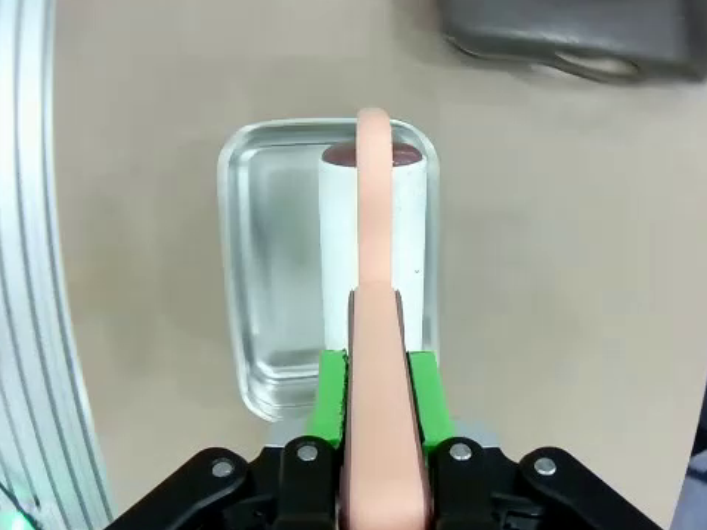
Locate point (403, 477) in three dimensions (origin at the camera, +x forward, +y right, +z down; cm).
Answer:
(10.2, 1.0, 4.3)

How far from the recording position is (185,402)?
369 mm

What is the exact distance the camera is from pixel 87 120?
318mm

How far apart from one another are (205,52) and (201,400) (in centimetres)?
24.2

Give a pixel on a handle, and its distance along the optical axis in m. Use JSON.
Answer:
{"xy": [378, 260], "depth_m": 0.163}

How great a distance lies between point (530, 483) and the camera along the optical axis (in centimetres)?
9.5

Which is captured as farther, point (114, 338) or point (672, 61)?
point (672, 61)

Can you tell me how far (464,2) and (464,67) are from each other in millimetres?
49

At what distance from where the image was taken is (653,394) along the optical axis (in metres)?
0.470

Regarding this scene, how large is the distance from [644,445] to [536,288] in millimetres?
241

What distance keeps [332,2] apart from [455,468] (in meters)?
0.326

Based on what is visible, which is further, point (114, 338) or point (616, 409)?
point (616, 409)

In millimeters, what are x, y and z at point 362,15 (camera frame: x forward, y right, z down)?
(344, 4, -172)

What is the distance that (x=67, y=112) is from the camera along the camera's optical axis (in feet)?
1.029

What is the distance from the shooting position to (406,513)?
9.6cm

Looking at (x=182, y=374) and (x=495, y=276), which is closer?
(x=182, y=374)

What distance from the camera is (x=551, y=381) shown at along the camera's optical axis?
0.435m

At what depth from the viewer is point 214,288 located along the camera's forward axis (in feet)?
1.176
